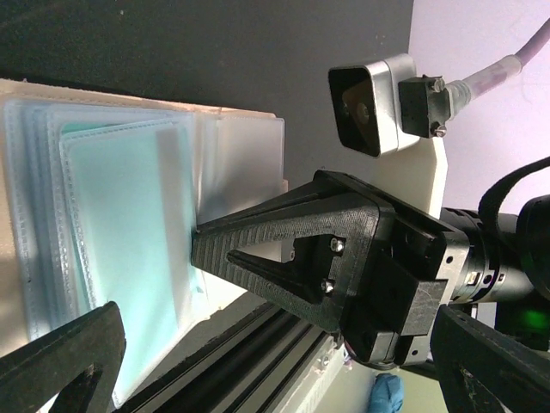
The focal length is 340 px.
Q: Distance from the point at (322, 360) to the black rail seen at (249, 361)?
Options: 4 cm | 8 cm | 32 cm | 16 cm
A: 16 cm
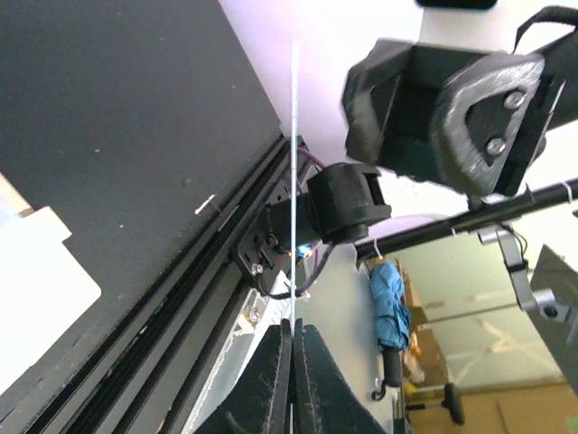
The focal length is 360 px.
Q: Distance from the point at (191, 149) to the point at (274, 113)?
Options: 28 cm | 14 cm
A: 28 cm
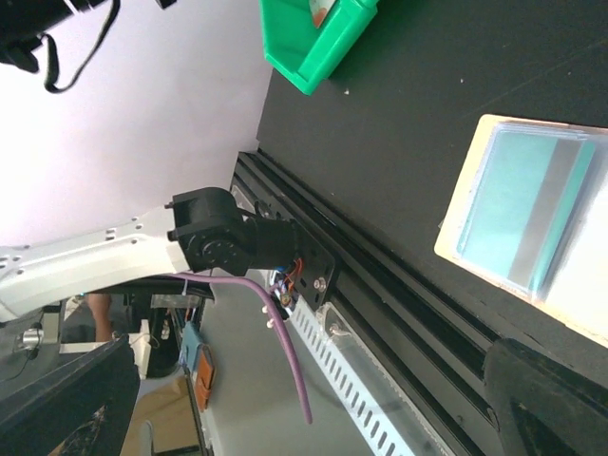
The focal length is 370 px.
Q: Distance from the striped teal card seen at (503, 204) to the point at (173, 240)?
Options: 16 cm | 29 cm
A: 29 cm
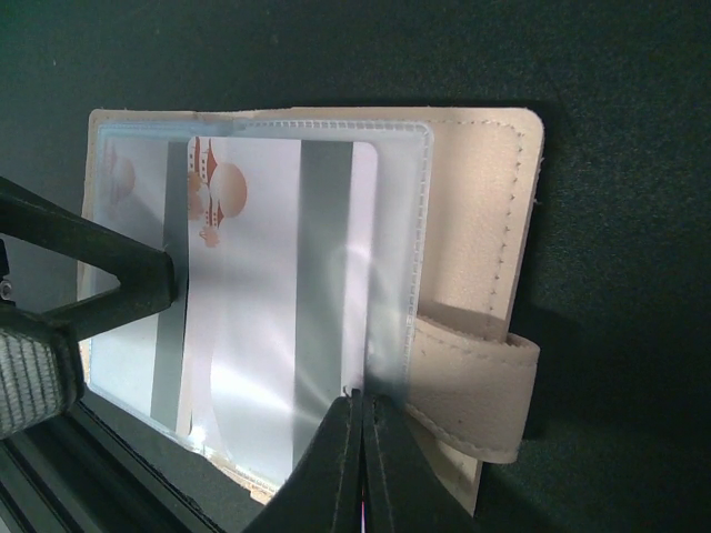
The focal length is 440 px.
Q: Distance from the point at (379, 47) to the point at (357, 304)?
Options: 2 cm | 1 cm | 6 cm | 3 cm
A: 6 cm
